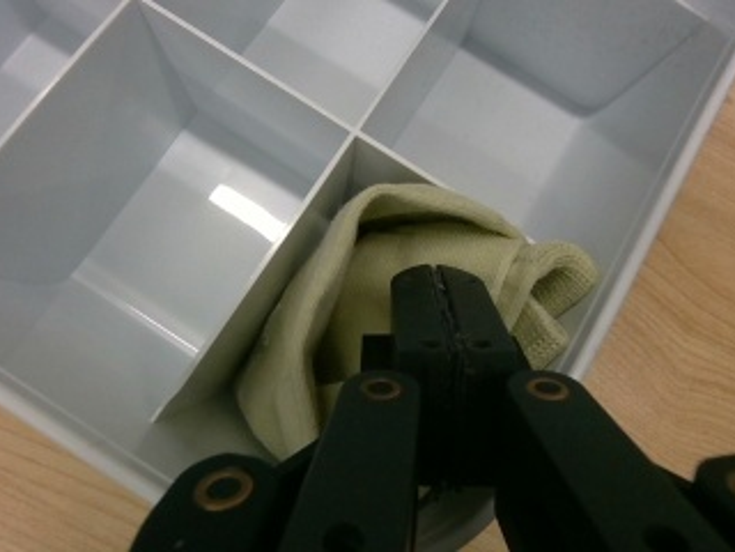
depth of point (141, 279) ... 16.1 cm
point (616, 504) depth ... 4.8 cm
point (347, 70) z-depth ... 17.6 cm
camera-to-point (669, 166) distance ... 9.5 cm
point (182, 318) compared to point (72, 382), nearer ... point (72, 382)
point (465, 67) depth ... 17.7 cm
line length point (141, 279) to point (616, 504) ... 15.0 cm
